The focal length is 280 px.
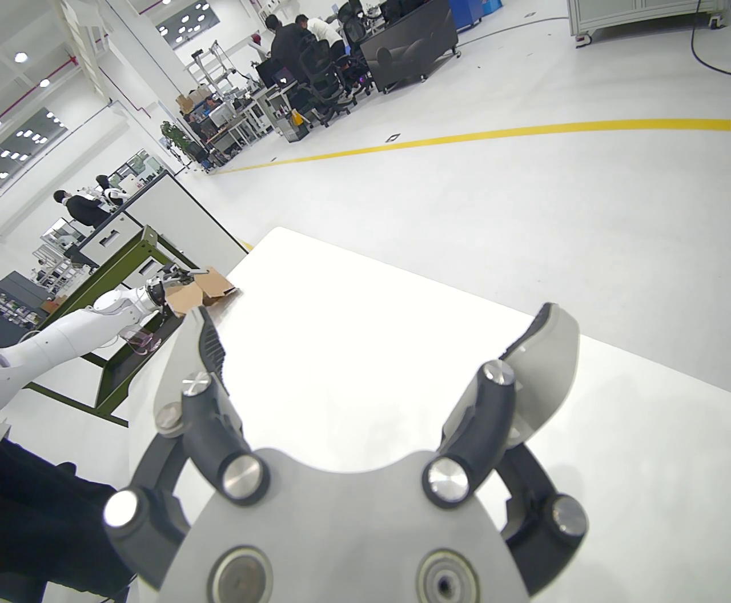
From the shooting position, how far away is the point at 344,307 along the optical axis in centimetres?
45.5

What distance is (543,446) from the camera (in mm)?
218

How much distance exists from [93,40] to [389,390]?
7286mm

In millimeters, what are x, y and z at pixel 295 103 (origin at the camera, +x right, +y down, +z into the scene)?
(-869, -2440, 3584)

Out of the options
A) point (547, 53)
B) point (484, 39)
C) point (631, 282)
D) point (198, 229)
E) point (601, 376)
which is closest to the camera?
point (601, 376)

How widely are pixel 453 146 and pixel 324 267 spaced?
1813 mm

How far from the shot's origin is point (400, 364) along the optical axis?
0.340 meters

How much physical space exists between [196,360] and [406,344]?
295 mm

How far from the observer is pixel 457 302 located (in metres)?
0.352

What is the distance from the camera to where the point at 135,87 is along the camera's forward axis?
480.8 cm

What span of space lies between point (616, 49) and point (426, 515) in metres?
3.080

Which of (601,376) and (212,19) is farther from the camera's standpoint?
(212,19)

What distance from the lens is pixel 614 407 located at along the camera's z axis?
0.683 ft

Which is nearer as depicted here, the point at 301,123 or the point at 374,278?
the point at 374,278

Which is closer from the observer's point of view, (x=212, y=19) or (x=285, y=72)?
(x=285, y=72)

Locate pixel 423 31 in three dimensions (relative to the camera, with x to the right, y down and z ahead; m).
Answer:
(0.662, -2.634, 2.681)

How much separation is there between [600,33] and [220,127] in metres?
5.610

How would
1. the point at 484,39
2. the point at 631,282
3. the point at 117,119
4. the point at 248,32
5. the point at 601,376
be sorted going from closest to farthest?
the point at 601,376, the point at 631,282, the point at 484,39, the point at 117,119, the point at 248,32

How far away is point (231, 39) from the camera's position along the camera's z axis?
5614 millimetres

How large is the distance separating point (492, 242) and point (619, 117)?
104.8cm

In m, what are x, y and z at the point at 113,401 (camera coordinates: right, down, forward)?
(-0.887, 0.425, 0.912)

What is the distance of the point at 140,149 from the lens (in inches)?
200.68

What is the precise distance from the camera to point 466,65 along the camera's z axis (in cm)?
290.2
